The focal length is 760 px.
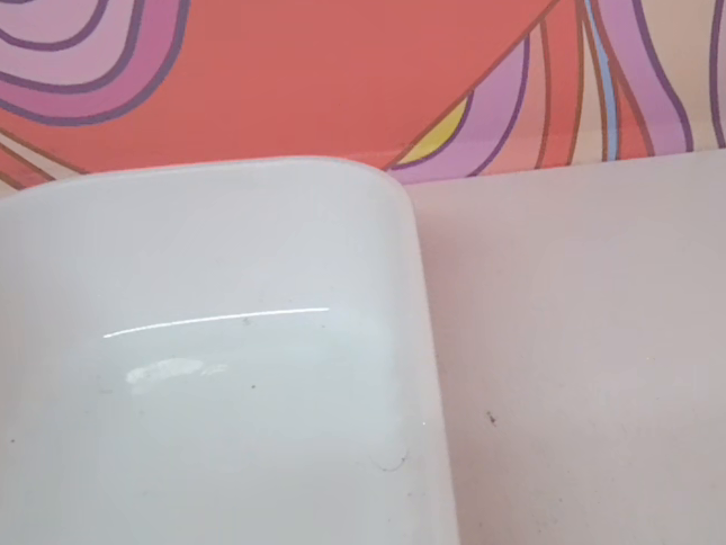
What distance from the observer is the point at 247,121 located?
44.7 cm

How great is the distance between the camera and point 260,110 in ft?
1.457

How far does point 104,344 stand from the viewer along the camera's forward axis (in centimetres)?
32.4

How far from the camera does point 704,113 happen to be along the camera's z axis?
44.1 cm

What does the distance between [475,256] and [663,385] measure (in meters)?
0.116

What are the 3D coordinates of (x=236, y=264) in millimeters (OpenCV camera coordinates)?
(-48, -1, 319)

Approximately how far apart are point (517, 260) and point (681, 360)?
96mm

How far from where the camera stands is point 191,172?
30.5 cm

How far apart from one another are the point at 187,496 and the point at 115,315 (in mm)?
96

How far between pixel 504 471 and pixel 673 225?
0.577 feet

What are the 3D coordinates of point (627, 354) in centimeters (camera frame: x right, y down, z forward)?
(10.5, 3.1, 28.5)

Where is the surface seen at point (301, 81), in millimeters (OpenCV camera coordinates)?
(-30, -95, 436)

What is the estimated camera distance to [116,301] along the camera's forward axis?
324mm

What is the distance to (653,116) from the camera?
44.2 centimetres

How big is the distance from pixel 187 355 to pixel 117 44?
18.7 cm

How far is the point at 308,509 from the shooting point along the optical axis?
24.2 cm

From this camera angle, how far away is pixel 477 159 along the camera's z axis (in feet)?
1.494

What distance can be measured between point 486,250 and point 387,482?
0.145 metres
